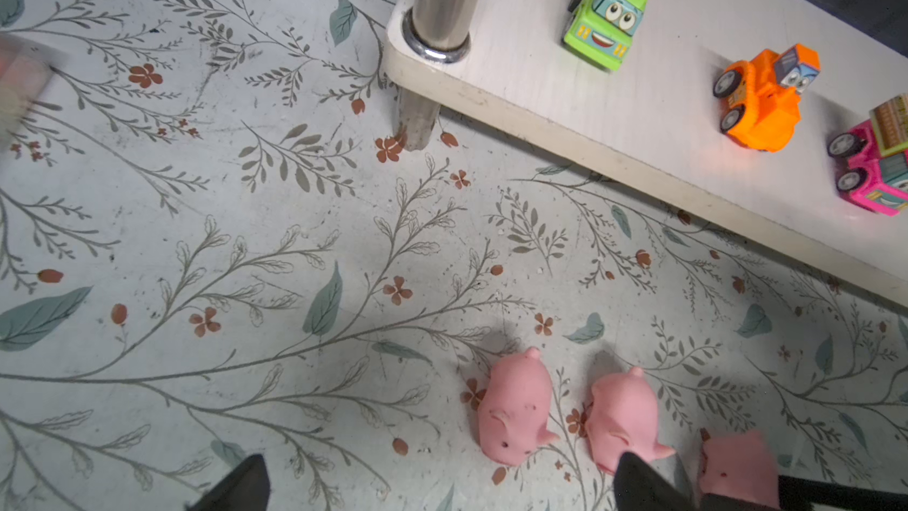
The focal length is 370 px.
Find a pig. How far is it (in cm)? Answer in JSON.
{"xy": [514, 407], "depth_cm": 16.1}
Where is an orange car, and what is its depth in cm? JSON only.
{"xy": [759, 87], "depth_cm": 17.9}
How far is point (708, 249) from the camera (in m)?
0.25
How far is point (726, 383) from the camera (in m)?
0.22
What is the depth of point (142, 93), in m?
0.18
